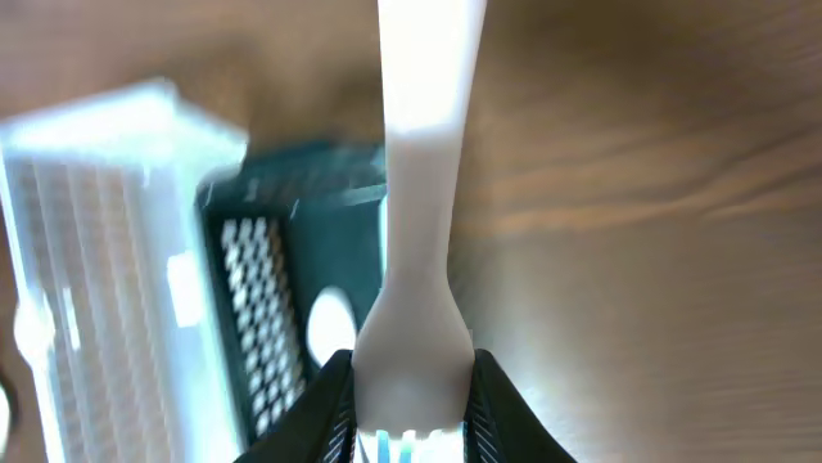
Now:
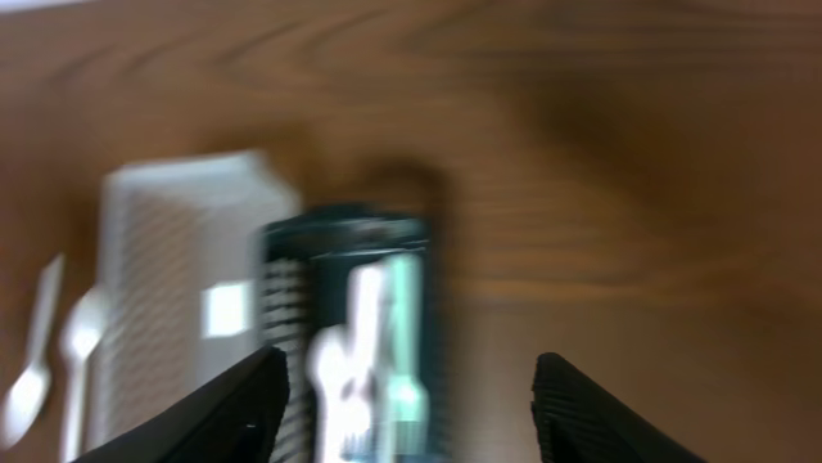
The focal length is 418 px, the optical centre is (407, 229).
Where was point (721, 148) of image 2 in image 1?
out of view
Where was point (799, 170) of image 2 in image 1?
out of view
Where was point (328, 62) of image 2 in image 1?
out of view
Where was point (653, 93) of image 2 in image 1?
out of view
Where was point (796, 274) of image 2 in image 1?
out of view
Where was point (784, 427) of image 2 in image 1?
out of view
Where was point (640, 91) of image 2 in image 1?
out of view
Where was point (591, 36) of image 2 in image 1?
out of view
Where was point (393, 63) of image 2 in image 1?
out of view
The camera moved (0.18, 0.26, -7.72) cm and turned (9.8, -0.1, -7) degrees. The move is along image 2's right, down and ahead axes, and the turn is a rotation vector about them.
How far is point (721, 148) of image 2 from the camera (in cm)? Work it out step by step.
Match in image 1: out of view, so can't triangulate
Depth by eye ~ 33.6 cm
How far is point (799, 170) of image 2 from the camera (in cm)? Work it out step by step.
Match in image 1: out of view, so can't triangulate
Depth by eye ~ 32.4 cm
